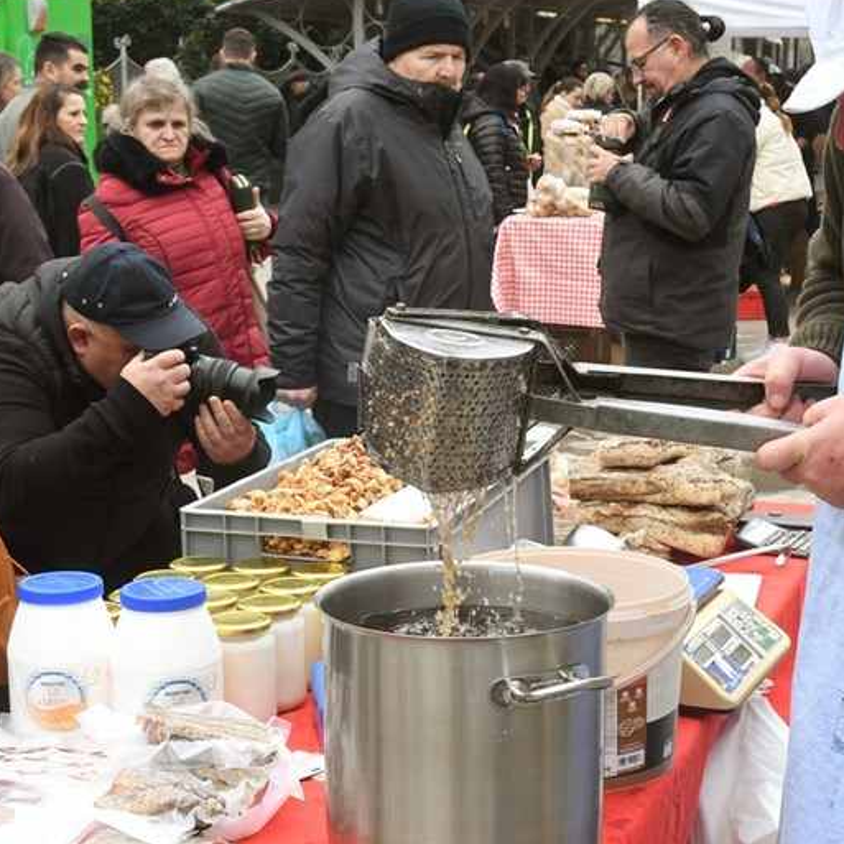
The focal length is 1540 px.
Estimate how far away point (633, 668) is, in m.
2.088
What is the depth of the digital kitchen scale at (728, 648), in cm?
258.0
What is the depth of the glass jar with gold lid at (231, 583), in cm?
250.8
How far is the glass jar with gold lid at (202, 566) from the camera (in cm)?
264.1
